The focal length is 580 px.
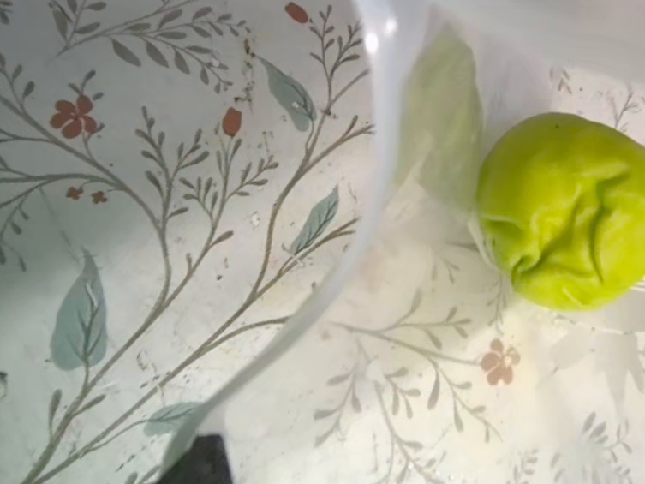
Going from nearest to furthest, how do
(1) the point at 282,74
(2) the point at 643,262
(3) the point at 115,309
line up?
(2) the point at 643,262, (3) the point at 115,309, (1) the point at 282,74

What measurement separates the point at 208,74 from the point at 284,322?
0.088m

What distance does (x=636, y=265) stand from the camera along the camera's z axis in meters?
0.183

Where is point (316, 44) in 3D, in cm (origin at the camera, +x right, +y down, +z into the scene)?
(-0.2, -7.5, 23.4)

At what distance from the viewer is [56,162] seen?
0.673ft

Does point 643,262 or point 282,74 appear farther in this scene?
point 282,74

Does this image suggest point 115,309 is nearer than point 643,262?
No

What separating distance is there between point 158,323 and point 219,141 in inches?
2.34

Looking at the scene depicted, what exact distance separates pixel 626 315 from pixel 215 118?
21.0cm

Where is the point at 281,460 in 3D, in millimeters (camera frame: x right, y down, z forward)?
(-11, 67, 220)

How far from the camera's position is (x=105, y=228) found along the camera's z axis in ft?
0.684

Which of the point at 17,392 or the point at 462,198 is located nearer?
the point at 17,392

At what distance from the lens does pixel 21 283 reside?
0.660 ft

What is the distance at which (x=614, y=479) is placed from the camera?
262 mm

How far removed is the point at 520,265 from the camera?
0.645ft

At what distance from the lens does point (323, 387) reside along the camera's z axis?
22.5cm

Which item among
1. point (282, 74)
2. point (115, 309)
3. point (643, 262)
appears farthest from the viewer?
point (282, 74)

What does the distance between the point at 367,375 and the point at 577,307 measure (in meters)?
0.082

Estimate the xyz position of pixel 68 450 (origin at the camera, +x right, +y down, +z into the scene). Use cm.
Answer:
(-6.9, 5.4, 20.3)

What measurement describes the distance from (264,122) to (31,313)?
0.088 metres

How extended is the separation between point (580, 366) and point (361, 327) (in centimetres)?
11.0

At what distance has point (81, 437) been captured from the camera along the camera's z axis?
204 mm

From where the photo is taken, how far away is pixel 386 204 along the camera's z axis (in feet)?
0.773
